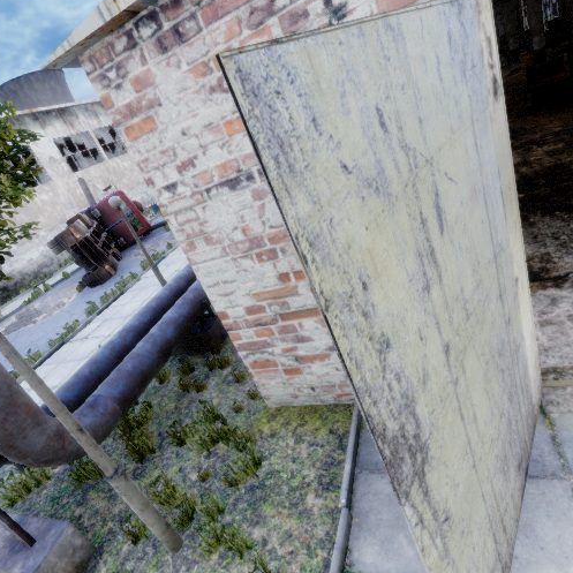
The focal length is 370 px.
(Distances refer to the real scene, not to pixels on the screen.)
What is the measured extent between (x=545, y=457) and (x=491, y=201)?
2.72 meters

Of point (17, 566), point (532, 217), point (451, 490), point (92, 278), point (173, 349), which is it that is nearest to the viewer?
point (451, 490)

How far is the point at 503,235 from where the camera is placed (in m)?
2.82

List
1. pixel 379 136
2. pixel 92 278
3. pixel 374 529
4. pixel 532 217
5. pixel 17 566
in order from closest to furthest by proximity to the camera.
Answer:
pixel 379 136 < pixel 374 529 < pixel 17 566 < pixel 532 217 < pixel 92 278

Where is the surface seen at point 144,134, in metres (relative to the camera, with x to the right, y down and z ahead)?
(-1.52, -1.63, 3.87)

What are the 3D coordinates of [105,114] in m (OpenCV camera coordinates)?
(-15.66, -14.87, 31.17)

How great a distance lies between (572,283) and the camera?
5410mm

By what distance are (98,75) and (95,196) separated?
28837mm

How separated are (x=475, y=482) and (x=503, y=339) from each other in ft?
3.48

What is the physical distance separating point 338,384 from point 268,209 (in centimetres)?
258

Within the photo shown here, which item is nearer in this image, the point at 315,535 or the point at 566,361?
the point at 315,535

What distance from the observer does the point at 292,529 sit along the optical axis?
3969mm

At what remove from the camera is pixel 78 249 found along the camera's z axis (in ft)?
53.1

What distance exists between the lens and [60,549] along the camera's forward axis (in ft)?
13.9

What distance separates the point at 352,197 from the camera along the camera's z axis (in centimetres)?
124

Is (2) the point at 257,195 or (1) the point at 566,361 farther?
(1) the point at 566,361

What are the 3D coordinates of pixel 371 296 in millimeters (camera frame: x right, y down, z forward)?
(307, 36, 1340)

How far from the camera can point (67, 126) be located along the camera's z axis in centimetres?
2759

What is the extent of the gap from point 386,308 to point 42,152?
31.2 meters

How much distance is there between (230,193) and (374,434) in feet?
10.4

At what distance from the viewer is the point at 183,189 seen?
4.09 metres

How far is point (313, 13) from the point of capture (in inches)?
115

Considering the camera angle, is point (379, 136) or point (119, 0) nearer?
point (379, 136)
